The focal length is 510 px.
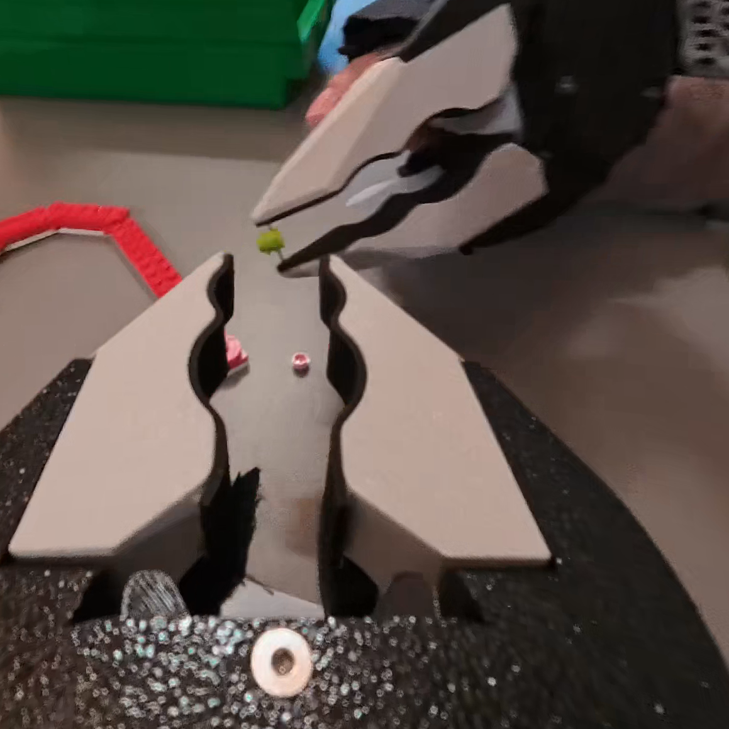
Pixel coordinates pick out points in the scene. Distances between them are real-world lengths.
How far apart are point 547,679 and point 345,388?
62mm

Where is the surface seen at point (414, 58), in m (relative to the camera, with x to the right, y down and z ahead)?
(0.014, -0.093, 0.148)

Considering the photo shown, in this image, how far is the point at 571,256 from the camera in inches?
11.38

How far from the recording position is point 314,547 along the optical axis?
0.589 ft

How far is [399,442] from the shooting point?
82 millimetres

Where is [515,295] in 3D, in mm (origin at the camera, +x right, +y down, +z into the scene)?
(71, -37, 267)

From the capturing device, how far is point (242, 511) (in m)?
0.18

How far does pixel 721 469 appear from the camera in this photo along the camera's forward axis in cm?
21.7

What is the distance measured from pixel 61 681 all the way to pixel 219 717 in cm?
1.5

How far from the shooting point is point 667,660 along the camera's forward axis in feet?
0.21

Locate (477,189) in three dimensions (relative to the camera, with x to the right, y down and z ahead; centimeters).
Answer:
(3.7, -6.3, 18.1)

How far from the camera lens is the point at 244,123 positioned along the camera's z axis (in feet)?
1.19

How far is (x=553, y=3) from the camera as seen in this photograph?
0.533ft

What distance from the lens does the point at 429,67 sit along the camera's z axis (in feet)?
0.50
